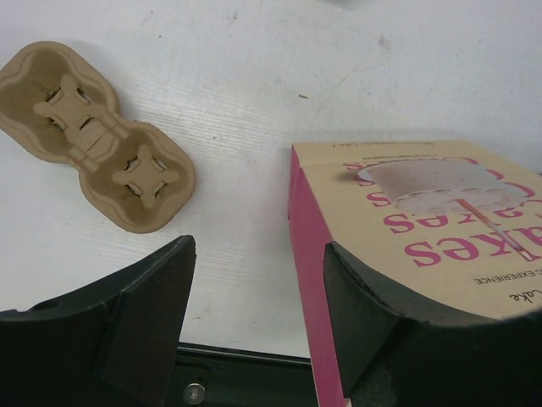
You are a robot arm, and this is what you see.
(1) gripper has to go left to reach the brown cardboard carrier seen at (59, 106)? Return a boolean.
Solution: true
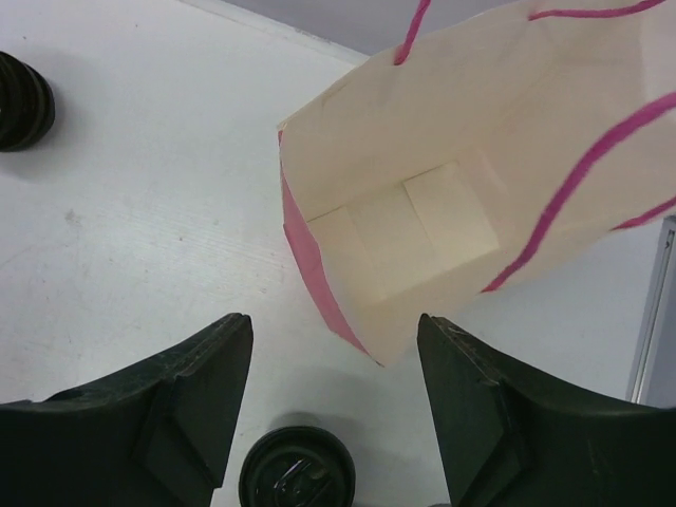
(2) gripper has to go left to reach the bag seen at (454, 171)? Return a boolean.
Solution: false
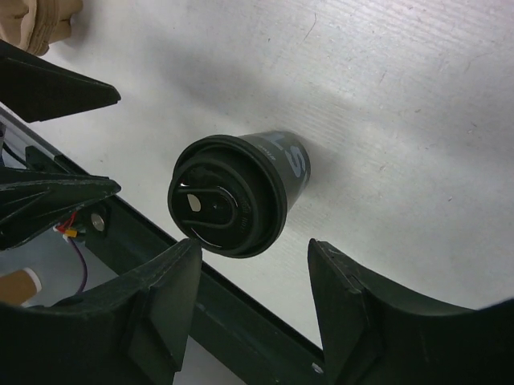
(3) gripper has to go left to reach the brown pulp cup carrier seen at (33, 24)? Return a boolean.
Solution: true
